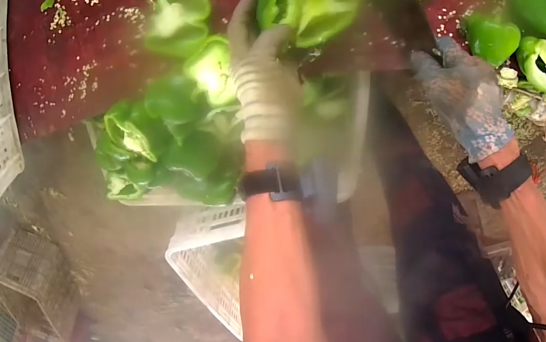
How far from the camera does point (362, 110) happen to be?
0.470 metres

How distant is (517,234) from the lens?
22.7cm

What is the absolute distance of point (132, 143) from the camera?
1.451 feet

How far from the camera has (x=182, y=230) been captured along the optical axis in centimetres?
76.3

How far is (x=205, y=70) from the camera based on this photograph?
37.0cm

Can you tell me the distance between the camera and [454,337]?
0.946ft

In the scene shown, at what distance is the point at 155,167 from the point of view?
1.664 ft
